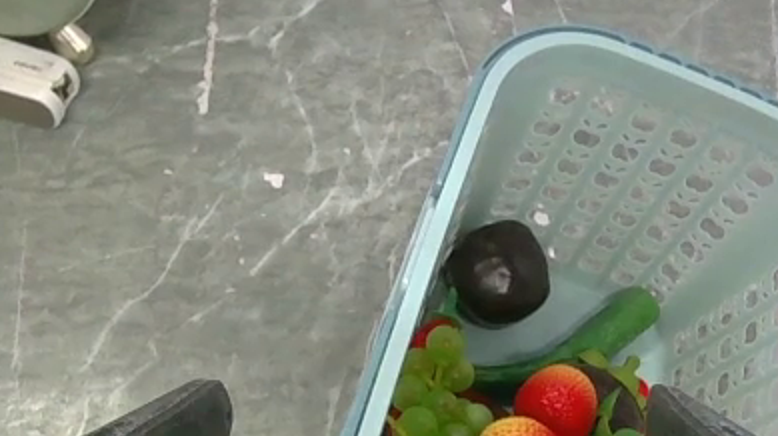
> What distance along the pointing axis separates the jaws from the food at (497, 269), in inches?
8.4 in
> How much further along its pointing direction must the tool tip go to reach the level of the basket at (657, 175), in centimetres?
24.3 cm
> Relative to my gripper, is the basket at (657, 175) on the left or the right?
right
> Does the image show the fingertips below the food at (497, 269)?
yes
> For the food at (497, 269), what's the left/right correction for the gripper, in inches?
0.5 in right
